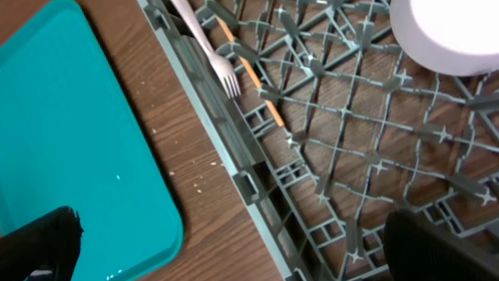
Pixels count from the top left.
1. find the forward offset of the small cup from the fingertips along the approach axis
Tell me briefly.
About 172 mm along the axis.
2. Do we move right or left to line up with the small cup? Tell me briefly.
I'd say right.
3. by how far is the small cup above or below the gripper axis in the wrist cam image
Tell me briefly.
43 mm up.
